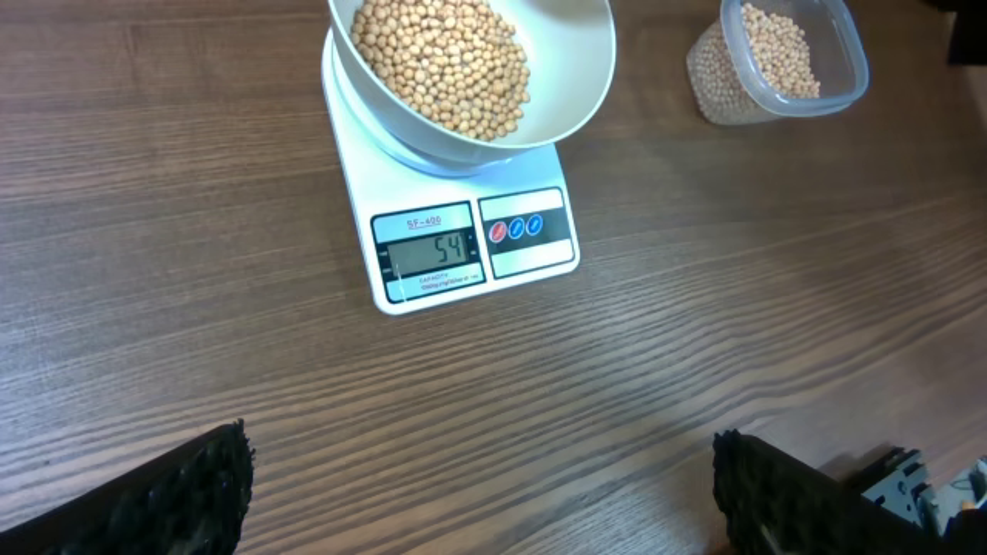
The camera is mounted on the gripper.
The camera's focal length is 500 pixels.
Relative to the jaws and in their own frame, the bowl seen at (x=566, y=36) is 4.6 centimeters right, 7.1 centimeters up and 28.7 centimeters forward.
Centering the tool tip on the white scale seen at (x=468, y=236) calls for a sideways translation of 1.8 centimeters left.
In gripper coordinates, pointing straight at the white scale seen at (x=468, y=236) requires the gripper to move down.
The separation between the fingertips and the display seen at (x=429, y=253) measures 23.0 centimeters.
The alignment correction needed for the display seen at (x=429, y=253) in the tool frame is 4.1 centimeters left and 5.3 centimeters down.
